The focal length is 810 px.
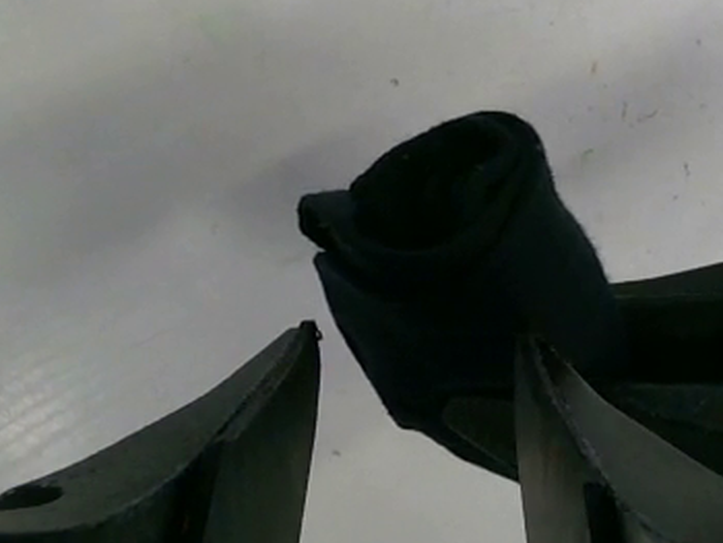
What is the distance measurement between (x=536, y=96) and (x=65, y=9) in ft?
0.608

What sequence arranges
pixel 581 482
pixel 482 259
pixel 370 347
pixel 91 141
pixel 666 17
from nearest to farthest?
pixel 581 482 → pixel 482 259 → pixel 370 347 → pixel 91 141 → pixel 666 17

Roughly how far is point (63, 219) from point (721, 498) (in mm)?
225

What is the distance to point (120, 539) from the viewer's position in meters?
0.065

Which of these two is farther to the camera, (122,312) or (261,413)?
(122,312)

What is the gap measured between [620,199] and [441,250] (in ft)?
0.839

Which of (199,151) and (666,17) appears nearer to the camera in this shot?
(199,151)

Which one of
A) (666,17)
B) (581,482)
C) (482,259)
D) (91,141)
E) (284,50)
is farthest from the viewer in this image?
(666,17)

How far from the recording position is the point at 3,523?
0.066 m

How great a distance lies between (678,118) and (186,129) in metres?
0.240

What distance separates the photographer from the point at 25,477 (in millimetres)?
261

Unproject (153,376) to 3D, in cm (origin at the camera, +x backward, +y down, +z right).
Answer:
(-27.6, 3.5, -6.8)

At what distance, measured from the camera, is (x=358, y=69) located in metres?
0.298

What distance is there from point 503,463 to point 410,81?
0.175 meters

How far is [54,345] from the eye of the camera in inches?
10.26

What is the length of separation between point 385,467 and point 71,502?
25.6 centimetres

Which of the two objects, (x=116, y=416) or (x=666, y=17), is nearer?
(x=116, y=416)

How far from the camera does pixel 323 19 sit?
289 millimetres

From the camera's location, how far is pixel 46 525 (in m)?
0.064

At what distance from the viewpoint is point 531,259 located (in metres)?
0.144

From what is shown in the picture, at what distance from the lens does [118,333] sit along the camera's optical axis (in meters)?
0.269

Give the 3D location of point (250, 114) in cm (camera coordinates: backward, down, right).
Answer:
(-28.1, -5.4, -3.7)

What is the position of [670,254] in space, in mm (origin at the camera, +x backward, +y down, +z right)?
(-389, -8, 154)
